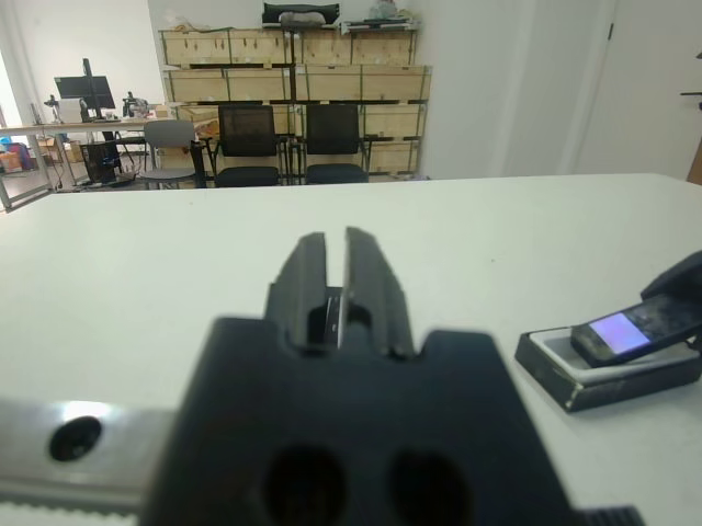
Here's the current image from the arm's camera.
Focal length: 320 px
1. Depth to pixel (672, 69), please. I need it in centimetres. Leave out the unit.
168
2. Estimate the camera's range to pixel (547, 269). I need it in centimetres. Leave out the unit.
34
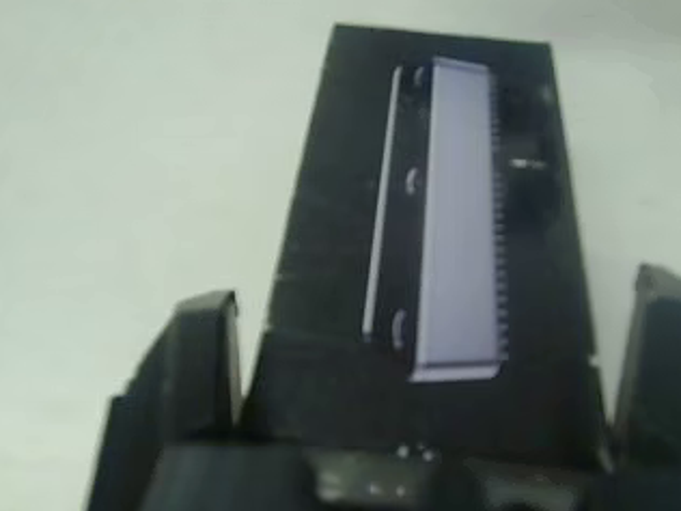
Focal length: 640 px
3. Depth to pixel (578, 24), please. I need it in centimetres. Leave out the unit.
27
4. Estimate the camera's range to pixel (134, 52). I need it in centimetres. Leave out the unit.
26
